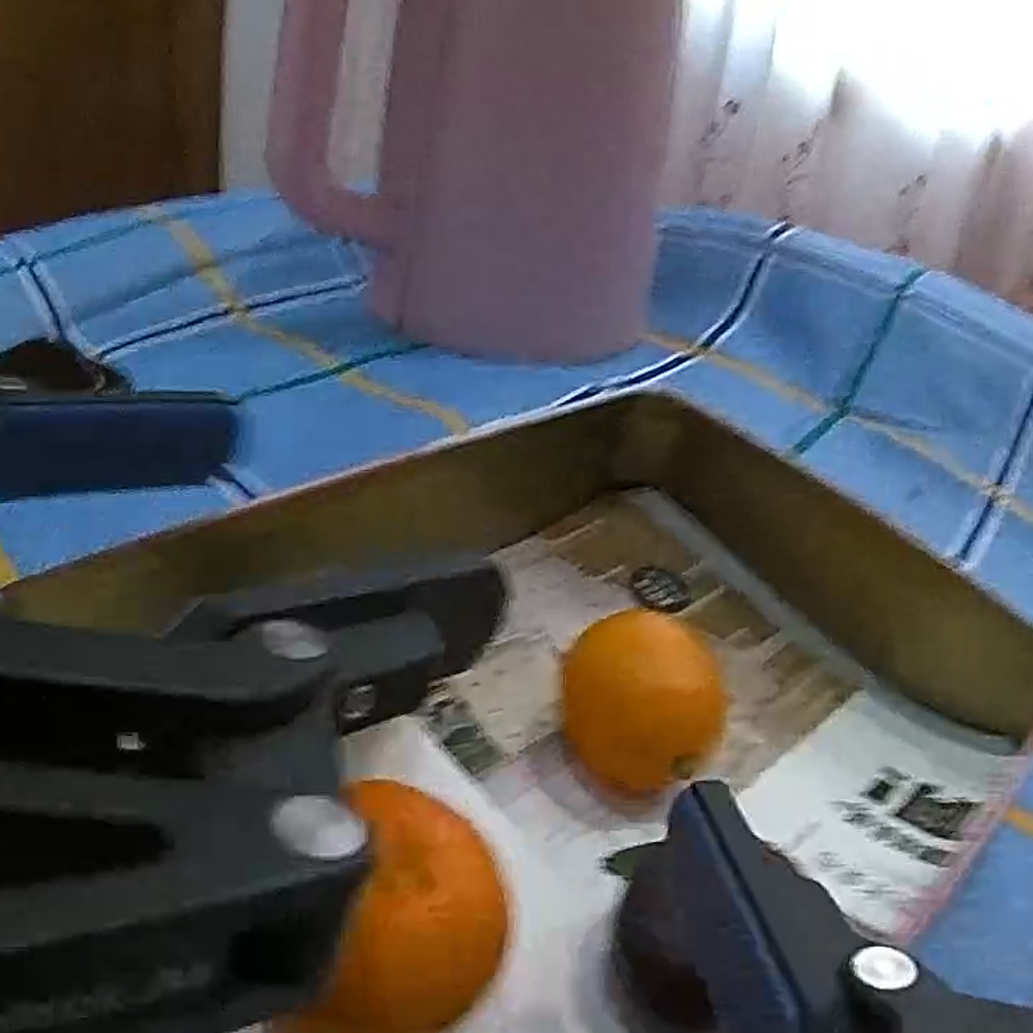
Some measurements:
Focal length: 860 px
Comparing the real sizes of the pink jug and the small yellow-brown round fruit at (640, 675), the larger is the pink jug.
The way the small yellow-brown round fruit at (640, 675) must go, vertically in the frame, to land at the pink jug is up.
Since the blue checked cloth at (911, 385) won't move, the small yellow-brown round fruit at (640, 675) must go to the right in the image to meet it.
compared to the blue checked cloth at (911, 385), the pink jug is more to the left in this shot.
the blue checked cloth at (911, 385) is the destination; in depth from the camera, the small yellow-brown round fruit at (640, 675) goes farther
